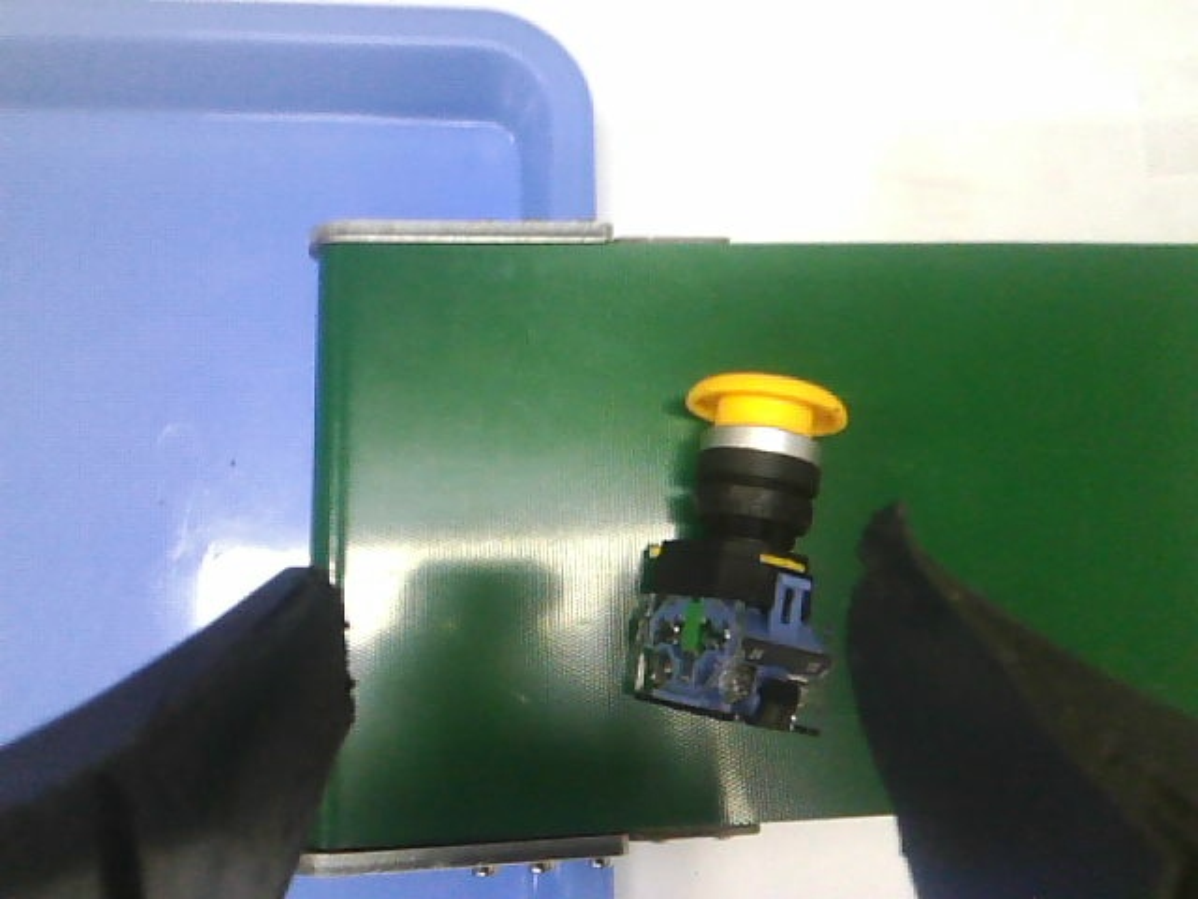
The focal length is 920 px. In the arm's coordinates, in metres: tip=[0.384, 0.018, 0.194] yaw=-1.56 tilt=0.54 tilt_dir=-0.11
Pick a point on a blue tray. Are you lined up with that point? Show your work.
Blue tray: pixel (180, 139)
Where the gripper would land: (551, 627)
Error right in the image ≈ -0.119 m
Error up in the image ≈ 0.145 m
Image right, in the arm's axes = (cos(yaw), sin(yaw)) = (cos(-1.56), sin(-1.56)) = (0.011, -1.000)
Image up, in the arm's axes = (-sin(yaw), cos(yaw)) = (1.000, 0.011)
Move = error right · image right + error up · image up = -0.119 · (0.011, -1.000) + 0.145 · (1.000, 0.011) = (0.144, 0.121) m
Goal = tip + move = (0.384, 0.018) + (0.144, 0.121) = (0.528, 0.139) m
Distance to move = √(0.144² + 0.121²) = 0.188 m
Lined up (within 0.02 m)? 0.188 ≥ 0.02, so no
